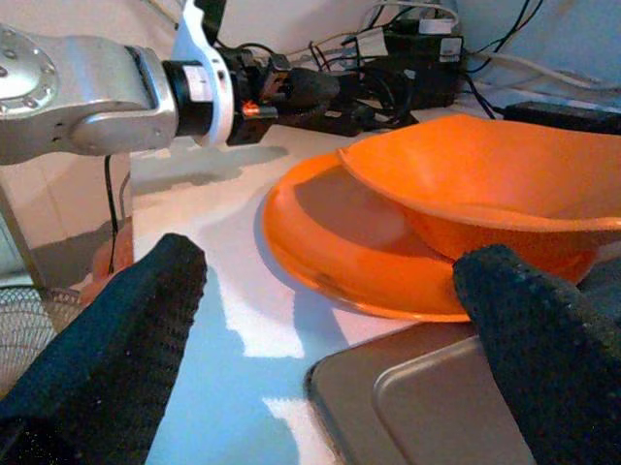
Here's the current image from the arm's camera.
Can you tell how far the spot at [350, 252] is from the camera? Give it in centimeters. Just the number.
24.9

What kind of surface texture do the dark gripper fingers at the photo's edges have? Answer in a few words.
Rough and bumpy

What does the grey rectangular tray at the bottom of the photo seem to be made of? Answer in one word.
Metal

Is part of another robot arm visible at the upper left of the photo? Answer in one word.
Yes

